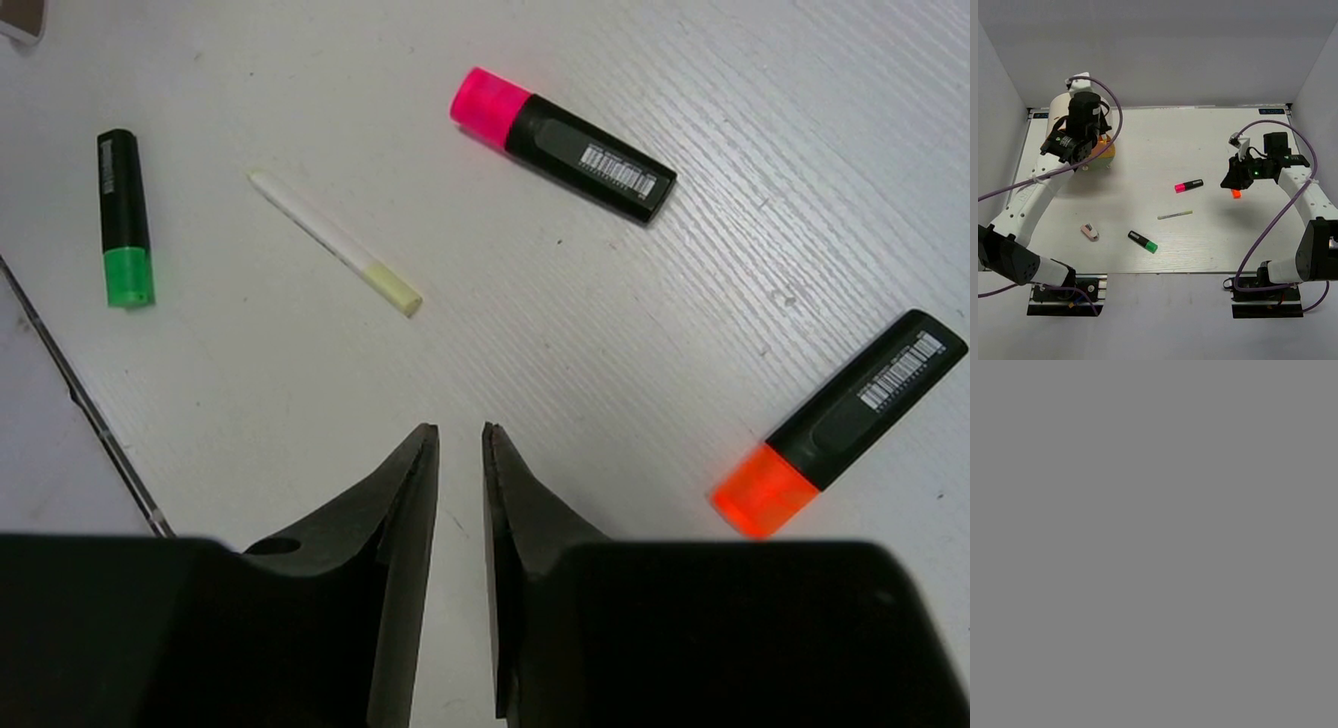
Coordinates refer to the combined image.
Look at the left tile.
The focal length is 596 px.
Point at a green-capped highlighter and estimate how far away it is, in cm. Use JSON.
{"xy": [126, 217], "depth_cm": 34.5}
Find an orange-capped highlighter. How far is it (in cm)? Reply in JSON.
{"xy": [841, 427], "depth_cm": 22.2}
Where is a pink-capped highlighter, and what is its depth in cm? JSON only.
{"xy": [564, 145], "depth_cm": 25.4}
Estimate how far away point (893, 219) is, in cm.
22.5
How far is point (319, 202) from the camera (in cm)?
31.3
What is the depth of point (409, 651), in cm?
9.9
